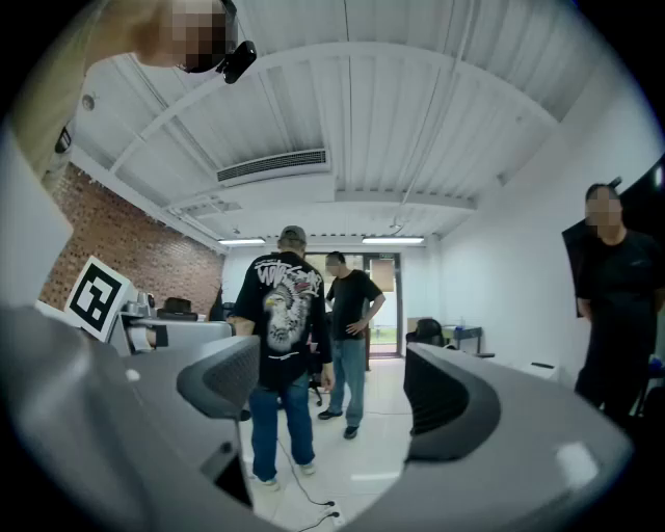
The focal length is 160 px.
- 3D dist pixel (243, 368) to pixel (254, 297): 589 mm
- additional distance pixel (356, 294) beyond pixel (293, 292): 584 mm
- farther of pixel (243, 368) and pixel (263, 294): pixel (263, 294)
